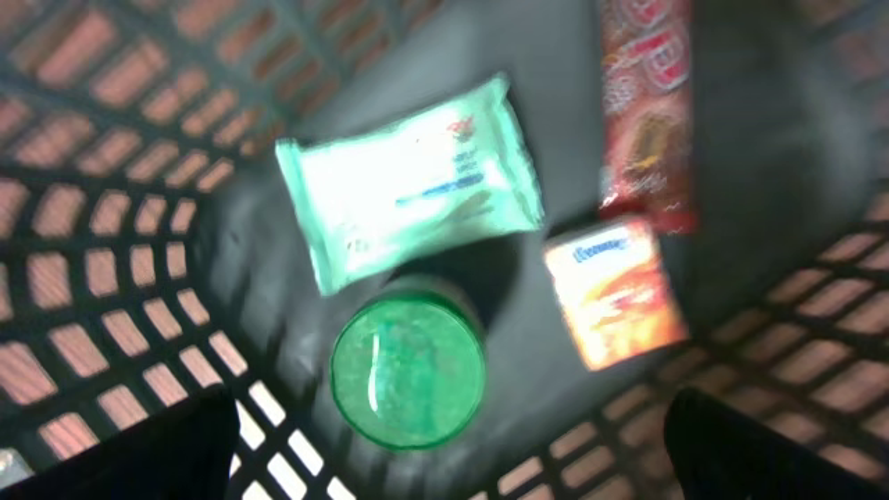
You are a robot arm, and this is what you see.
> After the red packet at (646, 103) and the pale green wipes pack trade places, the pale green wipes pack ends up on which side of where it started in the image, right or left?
right
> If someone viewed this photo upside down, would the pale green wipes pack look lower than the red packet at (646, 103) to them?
no
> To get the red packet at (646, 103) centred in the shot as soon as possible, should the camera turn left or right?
right
